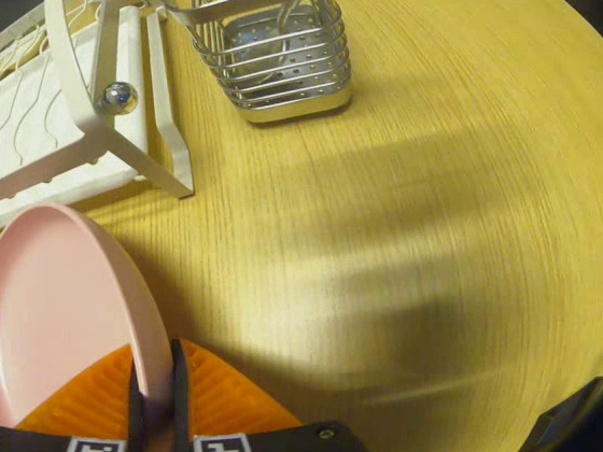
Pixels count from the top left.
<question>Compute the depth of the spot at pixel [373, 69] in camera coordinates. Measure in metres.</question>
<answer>0.207 metres</answer>
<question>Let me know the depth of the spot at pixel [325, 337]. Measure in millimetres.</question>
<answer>157 millimetres</answer>
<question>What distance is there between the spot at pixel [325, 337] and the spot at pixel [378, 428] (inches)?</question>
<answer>2.4 inches</answer>
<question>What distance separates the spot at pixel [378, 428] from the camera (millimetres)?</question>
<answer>135 millimetres</answer>
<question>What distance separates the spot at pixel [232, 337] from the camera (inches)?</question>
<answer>6.4 inches</answer>
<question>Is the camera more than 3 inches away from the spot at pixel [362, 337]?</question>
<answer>yep</answer>
